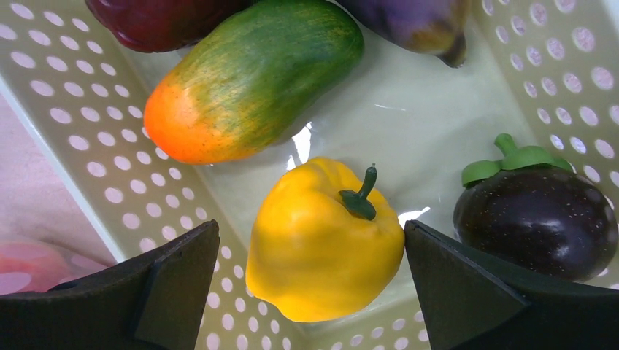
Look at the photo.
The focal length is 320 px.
Q: If the dark round fruit near <537, 211> tows the yellow pepper near <325, 240> behind it, which way is the pair heading in the image, right or left?
A: right
Q: Seen from in front of a backlit sign showing this photo, does the yellow pepper near <325, 240> appear to the right or left of the dark round fruit near <537, 211>?
A: left
Q: Plotting raw top-origin pixel (x, y) centers on a standard y-up chart, which point sits nearer the chart's top, the green-orange fruit near <256, 73> or the yellow pepper near <325, 240>?
A: the yellow pepper
